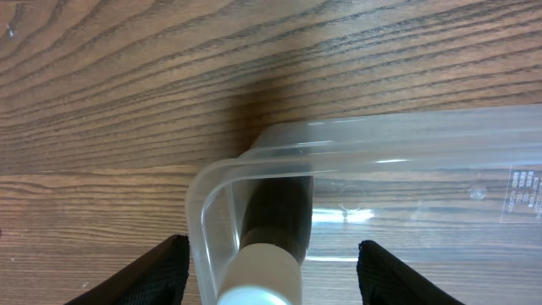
What's the depth of point (382, 58) in this frame? Use centimeters. Roughly is fine.
17
What's the depth of point (468, 115) in this frame? Use centimeters. Roughly is fine.
17
Is point (404, 31) farther from the camera than point (163, 113), or is it the other way around?
point (163, 113)
What's the depth of point (221, 176) in this frame? Use centimeters. Roughly is fine.
20
